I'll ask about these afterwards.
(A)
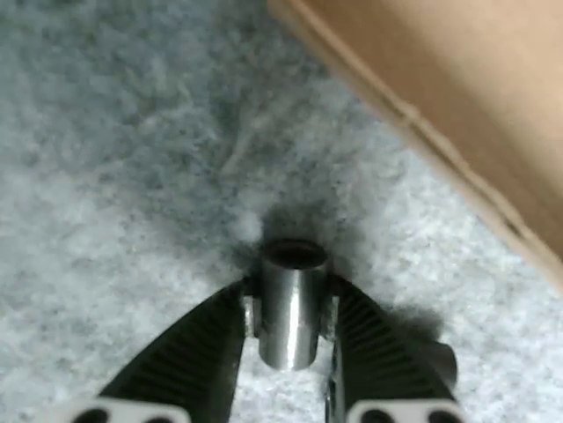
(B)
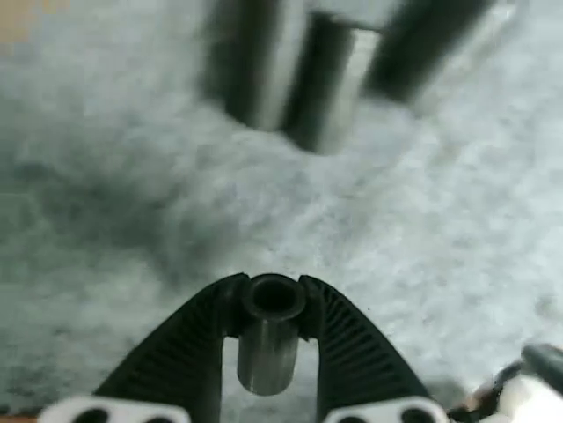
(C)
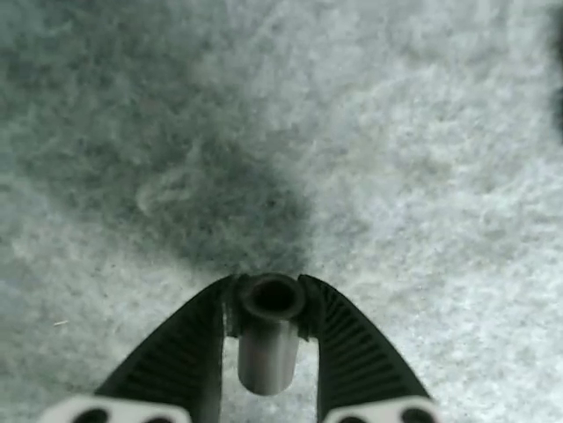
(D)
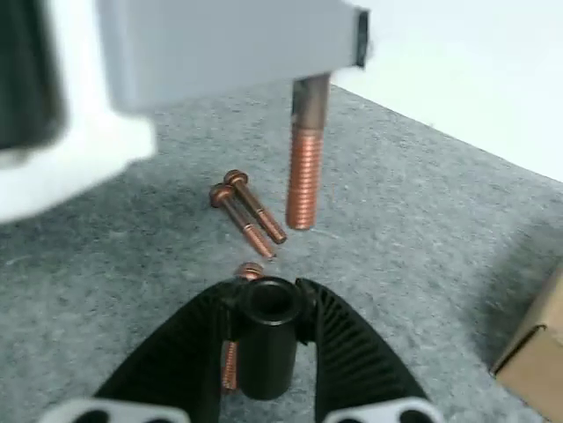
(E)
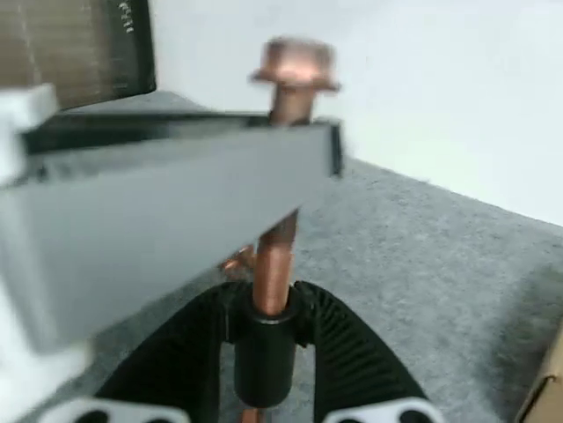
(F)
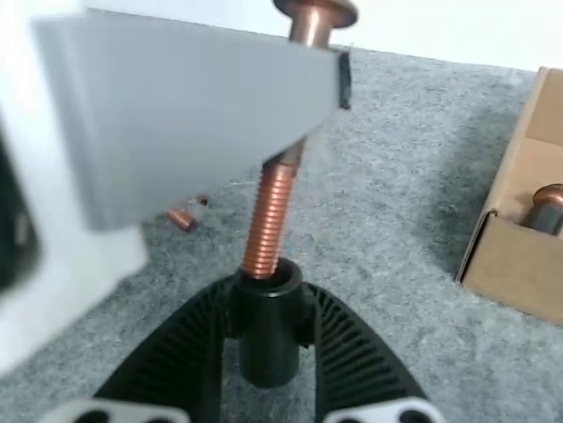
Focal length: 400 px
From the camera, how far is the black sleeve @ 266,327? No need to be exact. about 107 mm
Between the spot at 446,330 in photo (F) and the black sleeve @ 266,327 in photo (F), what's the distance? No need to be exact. about 106 mm
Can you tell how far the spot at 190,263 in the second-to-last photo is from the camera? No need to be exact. about 56 mm
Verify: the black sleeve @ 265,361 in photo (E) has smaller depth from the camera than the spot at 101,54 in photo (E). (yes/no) yes
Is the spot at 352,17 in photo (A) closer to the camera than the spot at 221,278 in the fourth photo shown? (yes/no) yes
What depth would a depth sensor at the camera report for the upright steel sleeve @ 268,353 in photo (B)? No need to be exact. about 105 mm
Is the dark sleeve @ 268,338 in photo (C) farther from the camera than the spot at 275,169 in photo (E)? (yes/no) yes
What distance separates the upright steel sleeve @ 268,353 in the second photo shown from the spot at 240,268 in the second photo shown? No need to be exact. about 48 mm
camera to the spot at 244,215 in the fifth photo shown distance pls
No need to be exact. about 63 mm
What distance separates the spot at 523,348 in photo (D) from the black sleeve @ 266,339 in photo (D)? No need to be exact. about 161 mm
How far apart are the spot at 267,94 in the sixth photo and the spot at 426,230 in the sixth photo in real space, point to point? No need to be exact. about 181 mm
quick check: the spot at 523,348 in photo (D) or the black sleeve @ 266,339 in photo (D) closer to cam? the black sleeve @ 266,339 in photo (D)
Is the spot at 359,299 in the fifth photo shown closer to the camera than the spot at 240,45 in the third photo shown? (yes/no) no
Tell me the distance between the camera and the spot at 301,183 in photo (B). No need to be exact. about 133 mm
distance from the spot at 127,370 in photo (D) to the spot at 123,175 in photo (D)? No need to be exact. about 259 mm
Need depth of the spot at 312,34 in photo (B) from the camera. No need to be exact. about 107 mm
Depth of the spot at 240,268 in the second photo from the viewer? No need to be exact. about 148 mm
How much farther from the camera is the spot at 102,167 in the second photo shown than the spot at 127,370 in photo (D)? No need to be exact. 43 mm
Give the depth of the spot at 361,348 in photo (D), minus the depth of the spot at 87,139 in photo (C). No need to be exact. -23 mm
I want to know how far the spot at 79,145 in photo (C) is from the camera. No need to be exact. about 116 mm
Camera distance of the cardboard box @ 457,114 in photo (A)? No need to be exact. about 99 mm
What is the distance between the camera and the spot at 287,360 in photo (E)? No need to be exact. about 117 mm
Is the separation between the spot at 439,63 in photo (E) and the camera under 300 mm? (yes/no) no
